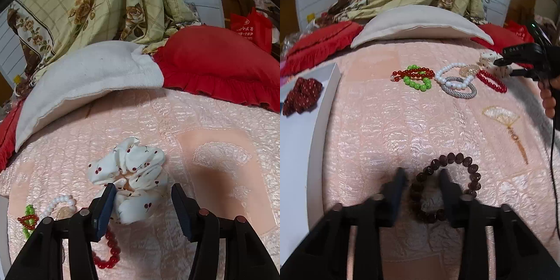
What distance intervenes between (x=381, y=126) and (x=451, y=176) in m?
0.096

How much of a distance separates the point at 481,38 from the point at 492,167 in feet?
1.258

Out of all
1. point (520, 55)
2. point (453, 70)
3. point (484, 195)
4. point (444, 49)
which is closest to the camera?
point (484, 195)

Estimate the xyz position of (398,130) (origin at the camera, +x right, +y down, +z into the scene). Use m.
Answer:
(-0.025, -0.011, 0.154)

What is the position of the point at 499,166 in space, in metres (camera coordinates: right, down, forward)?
(0.092, 0.031, 0.137)

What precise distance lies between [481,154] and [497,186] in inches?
1.69

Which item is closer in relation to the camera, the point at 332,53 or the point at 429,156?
the point at 429,156

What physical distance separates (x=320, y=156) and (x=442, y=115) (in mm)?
157

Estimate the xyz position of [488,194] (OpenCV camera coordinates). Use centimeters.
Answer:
(7.2, 5.7, 12.0)

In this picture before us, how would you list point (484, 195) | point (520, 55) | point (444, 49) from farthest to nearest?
point (444, 49) → point (520, 55) → point (484, 195)

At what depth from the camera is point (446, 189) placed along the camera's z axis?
0.289 feet

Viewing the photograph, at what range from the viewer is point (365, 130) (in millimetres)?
152

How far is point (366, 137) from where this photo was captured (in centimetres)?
14.7

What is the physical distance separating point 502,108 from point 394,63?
0.728 ft

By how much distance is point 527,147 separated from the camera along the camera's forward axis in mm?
153

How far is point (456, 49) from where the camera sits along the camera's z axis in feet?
1.022

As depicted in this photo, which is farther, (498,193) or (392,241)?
(498,193)

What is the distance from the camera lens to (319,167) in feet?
0.361

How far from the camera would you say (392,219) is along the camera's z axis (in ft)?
0.224

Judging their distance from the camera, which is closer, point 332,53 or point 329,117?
point 329,117

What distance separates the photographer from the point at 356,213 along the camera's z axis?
0.065 m

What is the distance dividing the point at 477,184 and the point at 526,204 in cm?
7.8

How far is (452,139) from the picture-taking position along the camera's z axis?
0.500 feet
